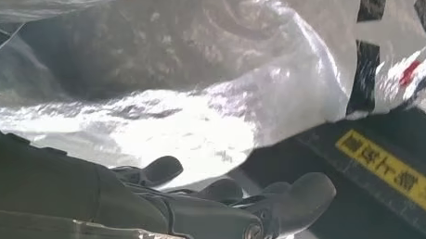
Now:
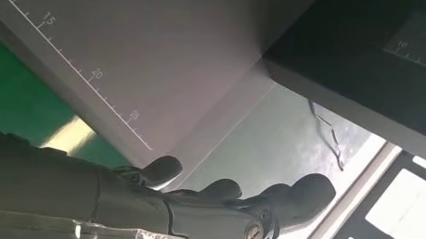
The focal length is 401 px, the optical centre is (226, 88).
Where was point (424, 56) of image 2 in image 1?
[331, 152]
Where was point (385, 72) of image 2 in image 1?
[293, 161]
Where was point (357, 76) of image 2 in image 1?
[267, 160]
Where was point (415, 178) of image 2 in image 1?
hidden
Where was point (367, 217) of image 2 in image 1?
out of view
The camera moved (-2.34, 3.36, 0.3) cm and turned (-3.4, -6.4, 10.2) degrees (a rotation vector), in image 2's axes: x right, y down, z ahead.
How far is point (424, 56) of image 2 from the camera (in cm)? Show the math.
Match in image 1: (331, 152)
Lens distortion: small
With the camera's turn undone = (331, 152) rotated by (3.4, 6.4, -10.2) degrees = (387, 106)
Disparity in y = 106 - 56 = 50 px
Pixels from centre = 106 - 88 = 18 px
Depth = (focal length * move down - pixels from centre * move ahead) / disparity = (401 * 3.36 - 18 * 0.3) / 50 = (1347.36 - 5.4) / 50 = 1341.96 / 50 = 26.8 cm
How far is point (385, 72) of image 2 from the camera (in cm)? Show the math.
Match in image 1: (293, 161)
Lens distortion: small
With the camera's turn undone = (293, 161) rotated by (3.4, 6.4, -10.2) degrees = (349, 121)
Disparity in y = 121 - 72 = 49 px
Pixels from centre = 121 - 88 = 33 px
Depth = (focal length * move down - pixels from centre * move ahead) / disparity = (401 * 3.36 - 33 * 0.3) / 49 = (1347.36 - 9.9) / 49 = 1337.46 / 49 = 27.3 cm
